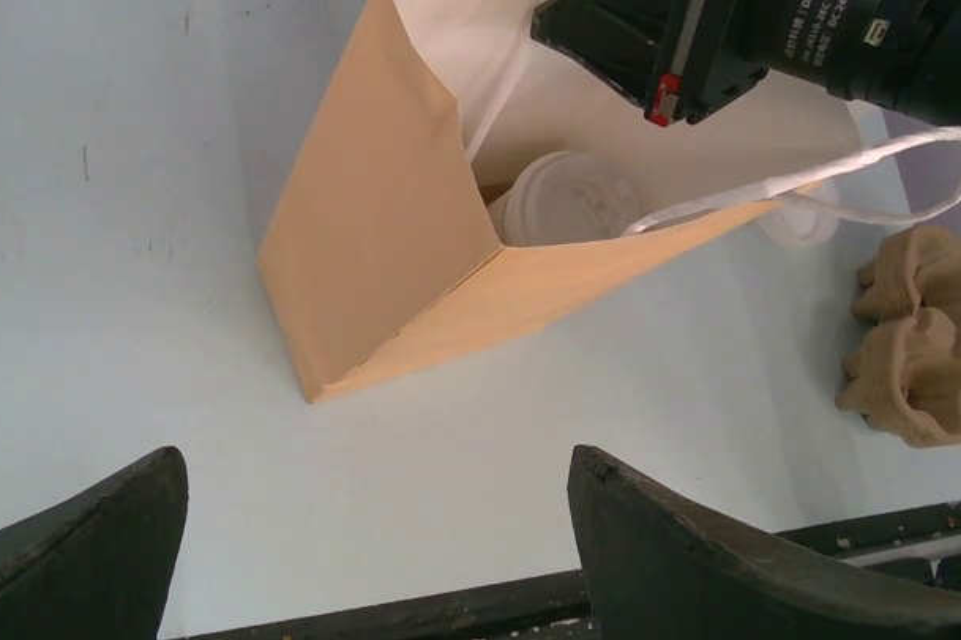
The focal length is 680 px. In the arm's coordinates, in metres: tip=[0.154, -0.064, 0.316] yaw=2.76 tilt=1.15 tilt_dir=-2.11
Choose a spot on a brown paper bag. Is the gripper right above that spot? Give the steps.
Brown paper bag: at (401, 289)
Where the gripper would land: (222, 516)
Gap right in the image ~ 0.052 m
Gap up in the image ~ 0.092 m
Image right, in the arm's axes = (cos(yaw), sin(yaw)) = (cos(2.76), sin(2.76)) = (-0.928, 0.372)
Image up, in the arm's axes = (-sin(yaw), cos(yaw)) = (-0.372, -0.928)
Move = gap right * image right + gap up * image up = 0.052 * (-0.928, 0.372) + 0.092 * (-0.372, -0.928) = (-0.082, -0.066) m
Goal = tip + move = (0.154, -0.064) + (-0.082, -0.066) = (0.072, -0.130) m
Distance to move = sqrt((-0.082)**2 + (-0.066)**2) = 0.105 m
Lined up (within 0.02 m)? 0.105 >= 0.02, so no
